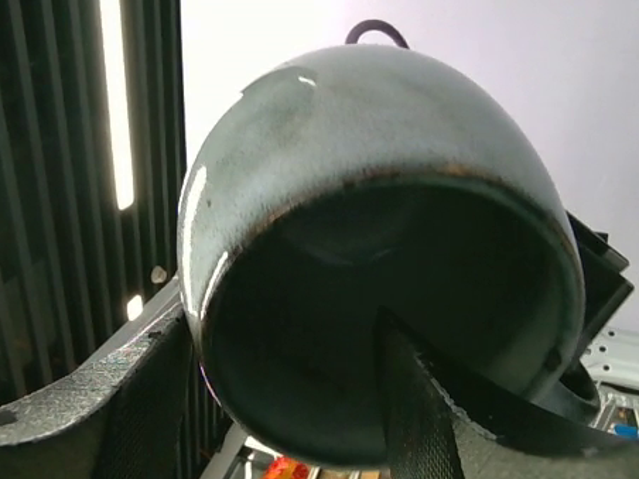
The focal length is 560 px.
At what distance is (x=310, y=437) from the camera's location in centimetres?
14.9

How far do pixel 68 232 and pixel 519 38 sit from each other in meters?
1.784

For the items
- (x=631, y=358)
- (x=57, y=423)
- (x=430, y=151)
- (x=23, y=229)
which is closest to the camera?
(x=57, y=423)

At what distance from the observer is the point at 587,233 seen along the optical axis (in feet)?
0.695

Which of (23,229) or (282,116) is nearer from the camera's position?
(282,116)

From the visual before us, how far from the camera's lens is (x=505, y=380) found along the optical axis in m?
0.146

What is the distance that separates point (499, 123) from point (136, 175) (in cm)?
250.9

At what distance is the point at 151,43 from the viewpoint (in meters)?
2.416

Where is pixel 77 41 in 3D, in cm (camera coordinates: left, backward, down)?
(86.7, -192.8, -70.7)

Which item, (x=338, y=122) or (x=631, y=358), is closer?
(x=338, y=122)

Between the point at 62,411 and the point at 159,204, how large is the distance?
2.657 metres

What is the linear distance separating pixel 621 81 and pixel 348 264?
0.667 m

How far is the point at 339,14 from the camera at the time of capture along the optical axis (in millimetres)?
757

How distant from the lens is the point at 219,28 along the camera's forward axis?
807mm

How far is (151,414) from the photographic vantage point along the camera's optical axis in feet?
0.312

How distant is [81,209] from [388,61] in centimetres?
220.7

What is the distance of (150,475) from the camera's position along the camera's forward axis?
0.095 metres

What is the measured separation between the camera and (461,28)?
72.7 cm

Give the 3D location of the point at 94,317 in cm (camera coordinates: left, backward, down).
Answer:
(94.7, -227.0, 32.6)

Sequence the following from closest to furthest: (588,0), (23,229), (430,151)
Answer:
1. (430,151)
2. (588,0)
3. (23,229)

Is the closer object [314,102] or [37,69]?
[314,102]

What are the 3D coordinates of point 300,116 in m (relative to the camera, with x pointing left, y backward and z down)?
(0.004, -0.118, -0.026)

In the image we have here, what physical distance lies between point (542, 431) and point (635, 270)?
854mm
